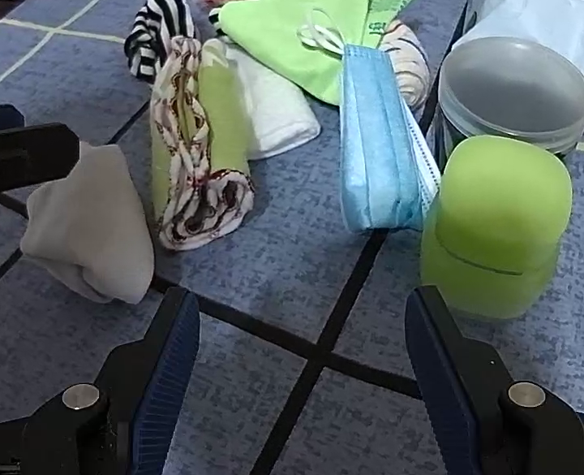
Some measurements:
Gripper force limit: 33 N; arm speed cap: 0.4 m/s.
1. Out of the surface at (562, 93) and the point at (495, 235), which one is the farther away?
the surface at (562, 93)
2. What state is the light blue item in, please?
Folded
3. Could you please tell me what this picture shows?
A gripper's dark fingers are over a bluish-grey tiled surface with several pieces of cloth, a light blue folded item, a green rounded object and a clear container.
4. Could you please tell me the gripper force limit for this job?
The gripper force limit is 33 N.
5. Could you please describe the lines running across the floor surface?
Dark straight lines cross each other on the bluish-grey surface, like the joints between tiles.
